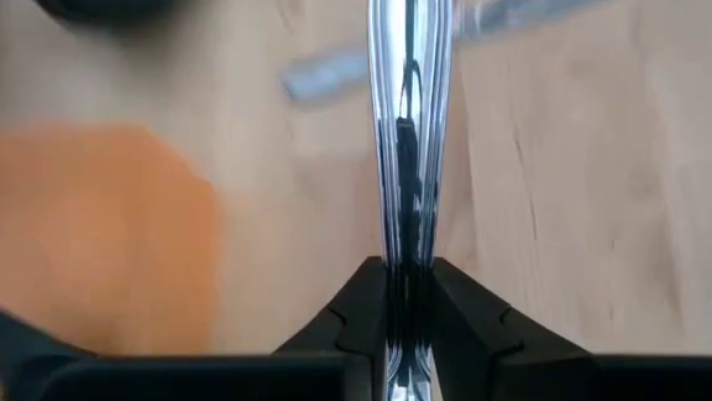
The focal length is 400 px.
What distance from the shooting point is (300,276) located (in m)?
0.21

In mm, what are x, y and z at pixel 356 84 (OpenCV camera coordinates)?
(1, -66, 229)

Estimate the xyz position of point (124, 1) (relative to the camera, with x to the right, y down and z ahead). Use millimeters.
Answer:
(-134, -115, 236)

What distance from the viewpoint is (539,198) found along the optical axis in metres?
0.20

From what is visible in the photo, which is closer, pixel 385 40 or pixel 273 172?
pixel 385 40

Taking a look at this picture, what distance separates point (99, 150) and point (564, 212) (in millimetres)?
262

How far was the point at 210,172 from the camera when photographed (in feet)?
0.75

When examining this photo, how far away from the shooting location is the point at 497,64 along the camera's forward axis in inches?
8.66

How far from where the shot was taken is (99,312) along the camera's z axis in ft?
0.72

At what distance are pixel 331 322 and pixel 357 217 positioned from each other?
0.470 feet

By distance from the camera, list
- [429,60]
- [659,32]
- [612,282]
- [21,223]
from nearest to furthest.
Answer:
[429,60], [612,282], [659,32], [21,223]

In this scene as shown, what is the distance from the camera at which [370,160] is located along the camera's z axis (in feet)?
0.71

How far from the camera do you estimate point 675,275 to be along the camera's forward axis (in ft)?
0.61

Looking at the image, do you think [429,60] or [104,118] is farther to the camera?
[104,118]

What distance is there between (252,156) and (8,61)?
0.18 meters

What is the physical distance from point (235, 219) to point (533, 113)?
17.1 centimetres

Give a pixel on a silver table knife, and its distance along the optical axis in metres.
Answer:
(406, 130), 0.091 metres

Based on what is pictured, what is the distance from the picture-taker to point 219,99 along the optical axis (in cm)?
23.8
